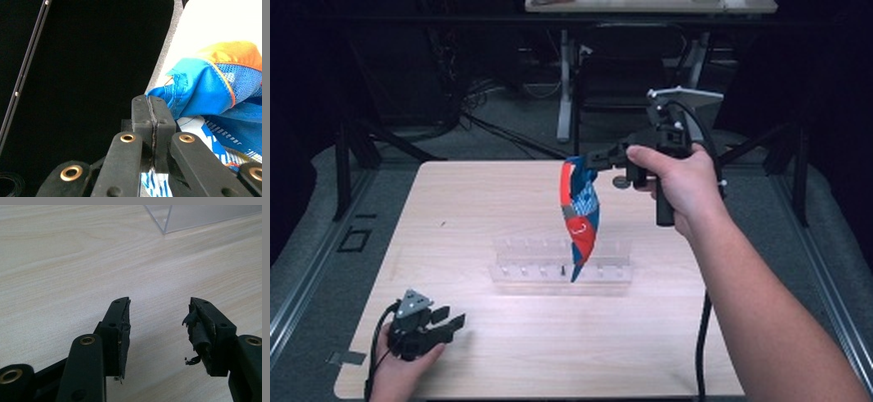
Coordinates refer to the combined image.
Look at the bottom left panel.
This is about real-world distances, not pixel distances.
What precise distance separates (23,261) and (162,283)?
0.393ft

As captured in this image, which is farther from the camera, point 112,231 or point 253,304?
point 112,231

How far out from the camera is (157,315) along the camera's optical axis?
13.9 cm

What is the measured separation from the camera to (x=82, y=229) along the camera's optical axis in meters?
0.179

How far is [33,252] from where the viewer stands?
0.161 meters

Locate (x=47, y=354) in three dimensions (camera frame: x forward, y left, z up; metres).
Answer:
(0.121, 0.055, -0.034)

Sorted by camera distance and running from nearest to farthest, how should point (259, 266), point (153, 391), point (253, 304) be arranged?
point (153, 391) < point (253, 304) < point (259, 266)

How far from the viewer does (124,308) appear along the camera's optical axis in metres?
0.091

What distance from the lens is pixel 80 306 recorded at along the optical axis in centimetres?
13.9

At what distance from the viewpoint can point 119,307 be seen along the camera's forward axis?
3.60 inches

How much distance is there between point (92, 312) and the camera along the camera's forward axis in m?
0.137

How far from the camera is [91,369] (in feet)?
0.182

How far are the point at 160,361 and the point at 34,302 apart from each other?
0.336ft

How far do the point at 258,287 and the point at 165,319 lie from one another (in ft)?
0.331

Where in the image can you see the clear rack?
[184, 217]

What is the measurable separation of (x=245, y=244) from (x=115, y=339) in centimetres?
19.1

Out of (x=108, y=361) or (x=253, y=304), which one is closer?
(x=108, y=361)

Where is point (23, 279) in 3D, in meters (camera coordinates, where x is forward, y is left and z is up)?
(0.147, 0.086, 0.019)
